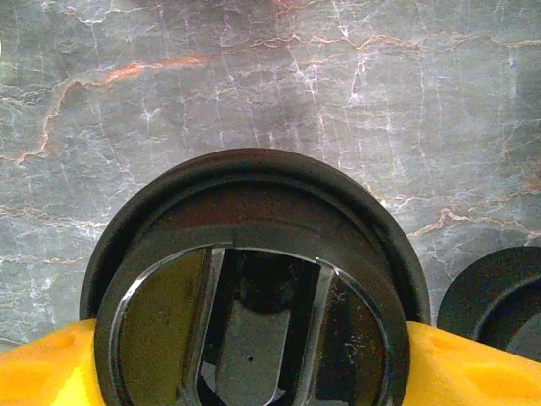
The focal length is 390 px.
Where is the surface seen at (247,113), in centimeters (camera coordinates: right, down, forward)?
(-1.2, -4.8, 20.6)

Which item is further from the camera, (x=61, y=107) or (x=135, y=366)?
(x=61, y=107)

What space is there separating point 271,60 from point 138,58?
71 millimetres

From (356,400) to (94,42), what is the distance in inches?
8.14

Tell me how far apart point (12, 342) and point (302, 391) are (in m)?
0.237

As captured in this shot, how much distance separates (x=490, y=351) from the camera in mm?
78

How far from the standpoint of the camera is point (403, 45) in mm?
195

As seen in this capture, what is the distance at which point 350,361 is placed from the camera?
84 mm

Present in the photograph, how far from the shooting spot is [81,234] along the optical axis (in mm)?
224

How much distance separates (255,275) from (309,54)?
14.9 cm

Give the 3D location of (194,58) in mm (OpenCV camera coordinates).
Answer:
(-40, -76, 201)

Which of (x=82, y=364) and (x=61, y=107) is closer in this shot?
(x=82, y=364)

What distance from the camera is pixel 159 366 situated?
0.083m

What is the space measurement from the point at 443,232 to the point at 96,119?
0.201m

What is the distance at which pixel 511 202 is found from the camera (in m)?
0.210

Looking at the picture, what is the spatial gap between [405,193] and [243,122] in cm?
9.5

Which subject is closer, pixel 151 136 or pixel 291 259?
pixel 291 259

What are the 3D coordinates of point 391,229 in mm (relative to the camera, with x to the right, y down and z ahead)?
(28, 6, 92)

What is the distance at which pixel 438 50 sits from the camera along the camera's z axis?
19.5 centimetres

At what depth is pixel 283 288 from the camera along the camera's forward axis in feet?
0.273

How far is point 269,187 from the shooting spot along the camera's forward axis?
9.0cm
